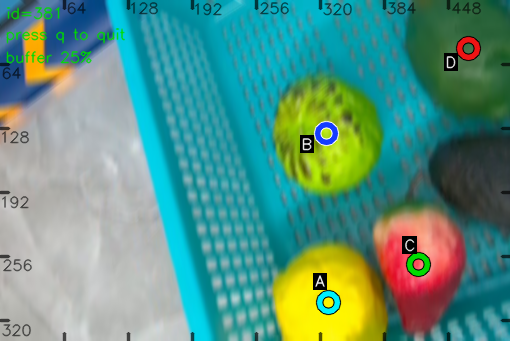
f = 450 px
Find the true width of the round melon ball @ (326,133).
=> roughly 7.1cm
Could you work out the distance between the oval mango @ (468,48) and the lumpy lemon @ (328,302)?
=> roughly 16.1cm
